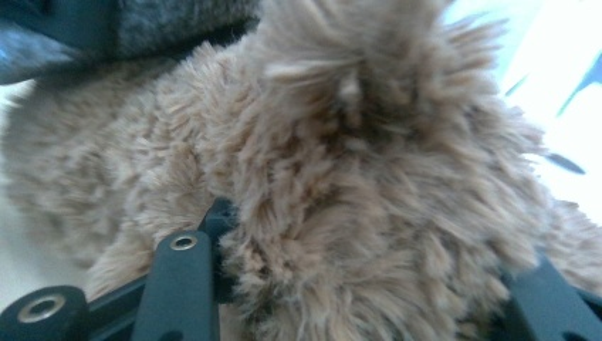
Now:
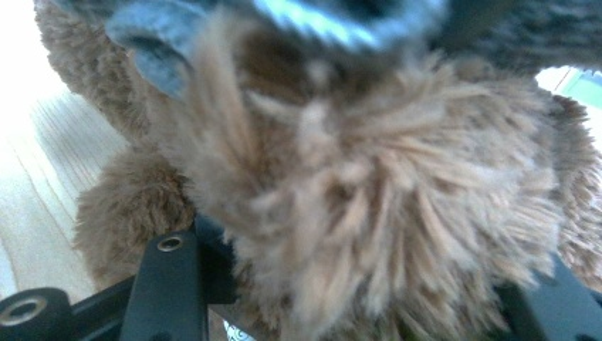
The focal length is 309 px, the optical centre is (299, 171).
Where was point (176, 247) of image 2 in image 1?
on the gripper
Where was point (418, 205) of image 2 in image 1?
out of view
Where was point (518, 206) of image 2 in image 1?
out of view
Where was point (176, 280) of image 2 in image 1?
on the gripper
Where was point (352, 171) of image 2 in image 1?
out of view
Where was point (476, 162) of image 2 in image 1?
out of view
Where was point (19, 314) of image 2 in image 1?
on the gripper
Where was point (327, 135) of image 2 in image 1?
out of view
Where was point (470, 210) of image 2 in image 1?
out of view
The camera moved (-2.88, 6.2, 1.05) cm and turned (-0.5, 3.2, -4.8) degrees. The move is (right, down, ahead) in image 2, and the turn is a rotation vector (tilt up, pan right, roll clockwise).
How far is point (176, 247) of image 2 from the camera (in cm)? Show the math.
Match in image 1: it moves with the camera, so can't triangulate
Estimated depth ≈ 7.5 cm
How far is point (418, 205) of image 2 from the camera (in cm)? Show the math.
Match in image 1: out of view, so can't triangulate
Estimated depth ≈ 5.8 cm
